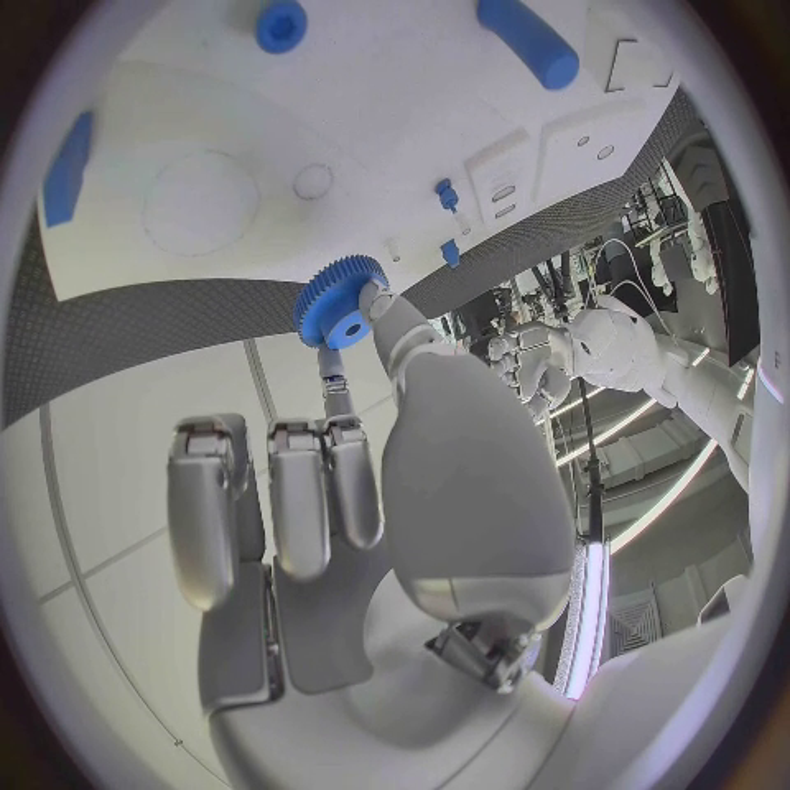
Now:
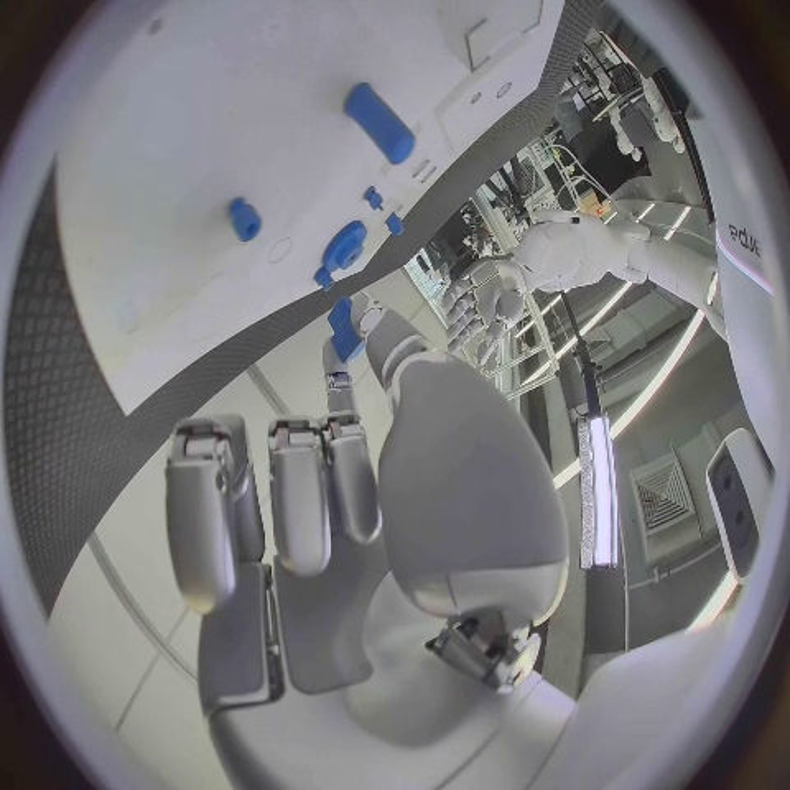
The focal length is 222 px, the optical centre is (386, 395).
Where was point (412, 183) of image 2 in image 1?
[488, 209]
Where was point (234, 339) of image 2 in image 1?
[224, 288]
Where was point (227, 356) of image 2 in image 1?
[212, 307]
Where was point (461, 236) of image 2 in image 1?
[490, 316]
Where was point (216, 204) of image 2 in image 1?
[255, 19]
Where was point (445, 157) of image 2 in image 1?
[526, 201]
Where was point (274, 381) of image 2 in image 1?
[269, 378]
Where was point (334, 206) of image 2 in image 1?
[401, 172]
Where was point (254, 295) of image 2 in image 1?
[263, 233]
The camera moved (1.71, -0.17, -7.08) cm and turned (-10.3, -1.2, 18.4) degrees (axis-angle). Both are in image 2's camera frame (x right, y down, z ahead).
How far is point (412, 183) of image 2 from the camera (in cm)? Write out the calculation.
Same point in image 1: (488, 209)
Lens distortion: too large to triangulate
Estimated depth ≈ 21.7 cm
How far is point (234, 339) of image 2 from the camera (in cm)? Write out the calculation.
Same point in image 1: (224, 288)
Lens distortion: too large to triangulate
Estimated depth ≈ 21.3 cm
